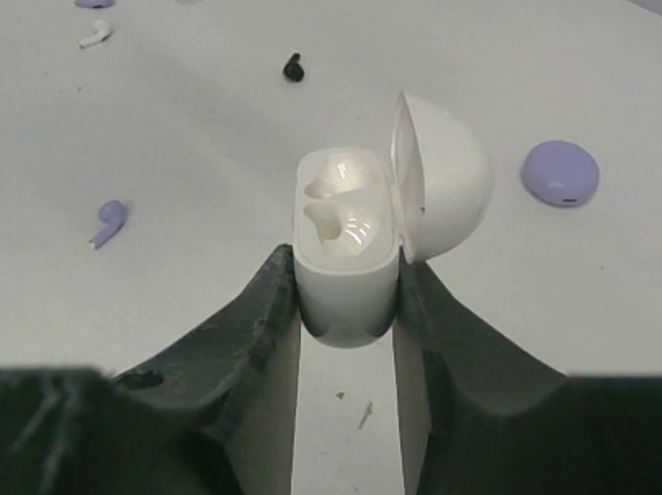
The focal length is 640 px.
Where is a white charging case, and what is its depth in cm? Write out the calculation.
Location: (365, 206)
Opposite edges: (299, 297), (454, 118)
Size in pixels = √((454 - 299)² + (297 - 118)²) = 237 px
Actual size ≈ 4.5 cm
Depth = focal length · actual size / size in pixels = 640 · 4.5 / 237 = 12.2 cm
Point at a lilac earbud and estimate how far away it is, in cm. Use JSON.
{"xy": [111, 213], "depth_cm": 38.7}
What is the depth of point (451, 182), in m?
0.114
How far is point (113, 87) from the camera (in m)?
0.474
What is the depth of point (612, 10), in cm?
58.0
